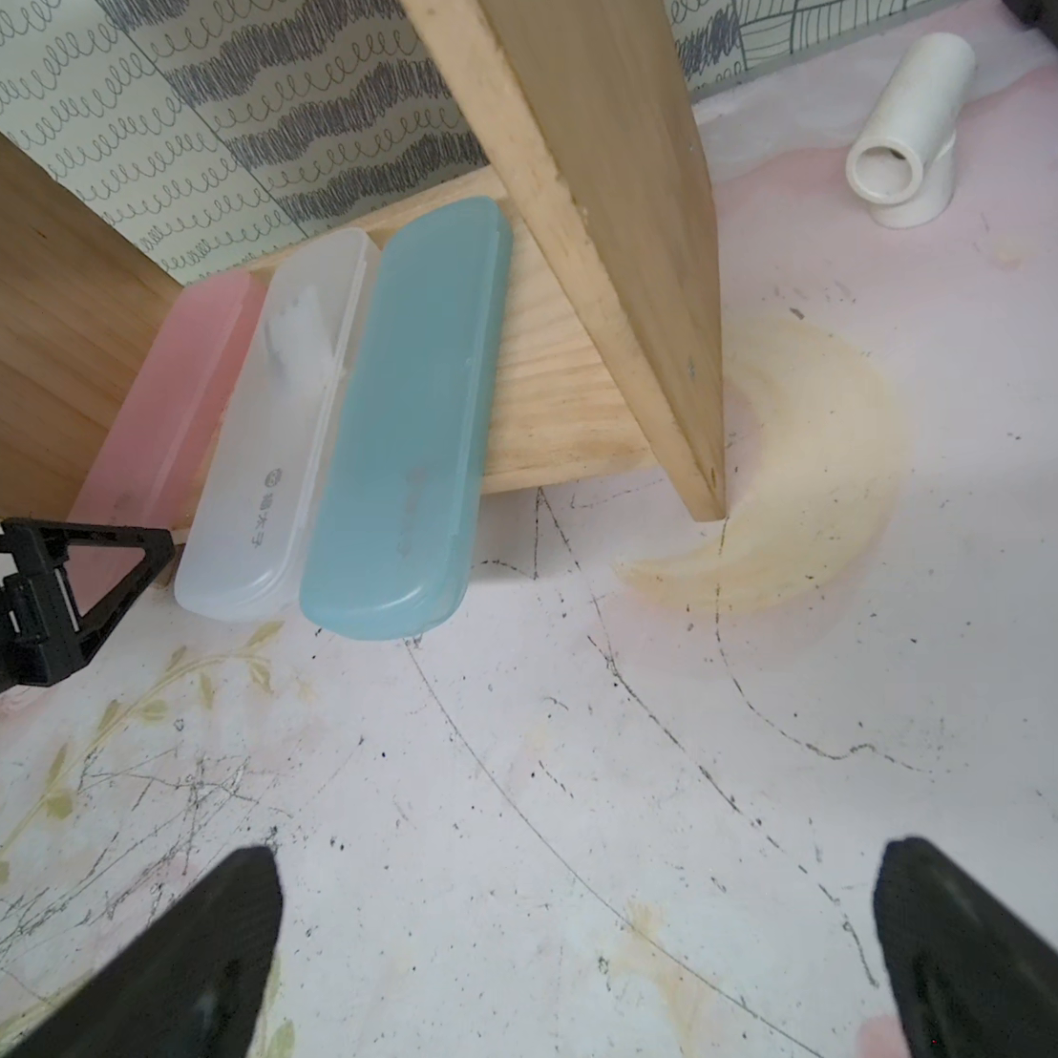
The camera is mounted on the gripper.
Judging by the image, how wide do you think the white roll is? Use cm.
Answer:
4.0 centimeters
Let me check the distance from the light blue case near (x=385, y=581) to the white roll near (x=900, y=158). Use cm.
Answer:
28.1 centimeters
